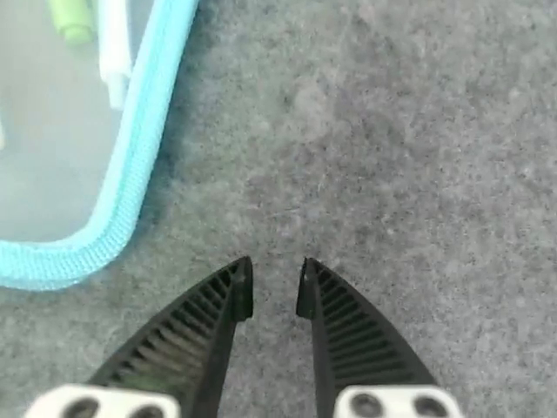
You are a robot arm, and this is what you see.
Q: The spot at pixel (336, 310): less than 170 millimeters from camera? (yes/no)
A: Yes.
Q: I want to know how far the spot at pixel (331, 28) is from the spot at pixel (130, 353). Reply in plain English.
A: I'd say 137 millimeters.
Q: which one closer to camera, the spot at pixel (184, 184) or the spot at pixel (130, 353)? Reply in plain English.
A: Should be the spot at pixel (130, 353).
